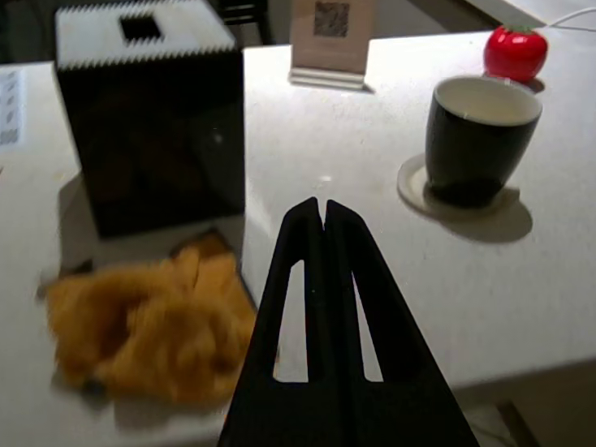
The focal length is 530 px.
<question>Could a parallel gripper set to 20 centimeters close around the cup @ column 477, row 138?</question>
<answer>yes</answer>
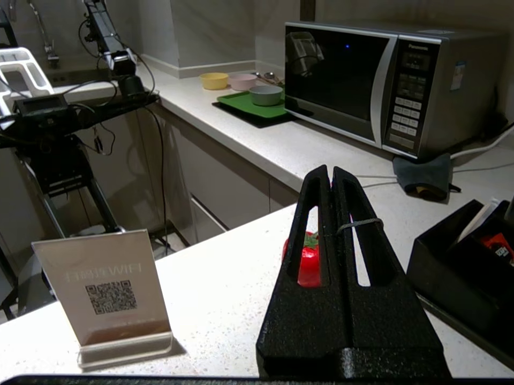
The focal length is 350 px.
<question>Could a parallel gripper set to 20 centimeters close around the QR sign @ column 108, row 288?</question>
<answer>yes</answer>
